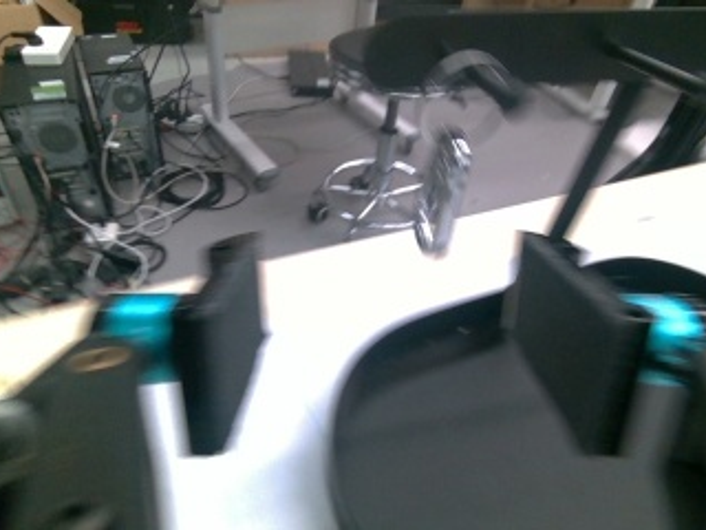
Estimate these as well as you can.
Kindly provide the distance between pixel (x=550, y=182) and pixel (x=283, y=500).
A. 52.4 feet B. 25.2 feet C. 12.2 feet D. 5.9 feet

D

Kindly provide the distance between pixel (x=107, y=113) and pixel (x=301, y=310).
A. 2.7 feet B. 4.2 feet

B

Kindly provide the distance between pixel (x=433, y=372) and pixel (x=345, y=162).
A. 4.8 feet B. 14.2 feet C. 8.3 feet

A

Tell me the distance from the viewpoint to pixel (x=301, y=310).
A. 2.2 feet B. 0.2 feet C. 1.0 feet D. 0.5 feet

C

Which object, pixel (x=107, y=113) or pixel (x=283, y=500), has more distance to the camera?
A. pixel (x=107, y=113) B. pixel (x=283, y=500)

A

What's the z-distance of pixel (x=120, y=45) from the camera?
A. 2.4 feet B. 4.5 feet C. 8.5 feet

B

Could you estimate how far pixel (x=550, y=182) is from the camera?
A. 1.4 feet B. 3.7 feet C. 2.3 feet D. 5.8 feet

D

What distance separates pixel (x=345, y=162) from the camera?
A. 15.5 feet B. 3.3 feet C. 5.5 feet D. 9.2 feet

C

